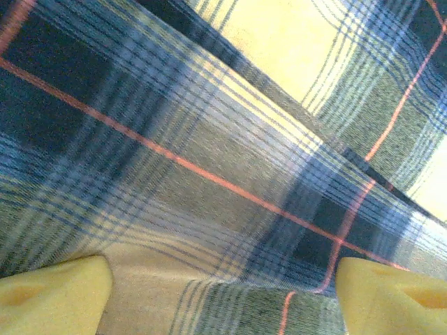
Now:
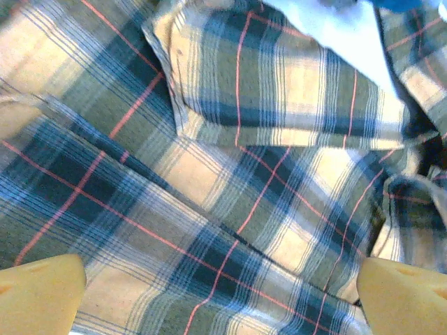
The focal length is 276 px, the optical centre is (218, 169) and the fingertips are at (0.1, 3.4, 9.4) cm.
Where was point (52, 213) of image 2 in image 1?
out of view
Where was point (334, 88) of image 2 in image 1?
out of view
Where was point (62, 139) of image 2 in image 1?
out of view
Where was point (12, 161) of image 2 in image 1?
out of view
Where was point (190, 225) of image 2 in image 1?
[287, 154]
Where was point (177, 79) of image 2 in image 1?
out of view
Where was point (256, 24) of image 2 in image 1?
out of view
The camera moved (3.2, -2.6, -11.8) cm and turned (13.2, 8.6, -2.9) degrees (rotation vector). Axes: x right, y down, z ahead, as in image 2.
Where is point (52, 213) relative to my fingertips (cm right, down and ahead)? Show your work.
In image 1: out of view, so can't triangulate
Estimated depth ≈ 16.7 cm
Right of the camera ≈ -10.2 cm
Down from the camera ≈ 2.7 cm
From the fingertips = (right, down, depth) − fingertips = (-10.2, 2.7, 16.7) − (0.1, 3.4, 9.4) = (-10.3, -0.7, 7.3) cm
Would the fingertips close on that exact spot? no
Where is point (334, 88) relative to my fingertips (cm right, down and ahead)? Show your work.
In image 1: out of view, so can't triangulate
Estimated depth ≈ 27.3 cm
Right of the camera ≈ 11.6 cm
Down from the camera ≈ -8.1 cm
From the fingertips = (right, down, depth) − fingertips = (11.6, -8.1, 27.3) − (0.1, 3.4, 9.4) = (11.5, -11.5, 17.9) cm
Would the fingertips close on that exact spot? no
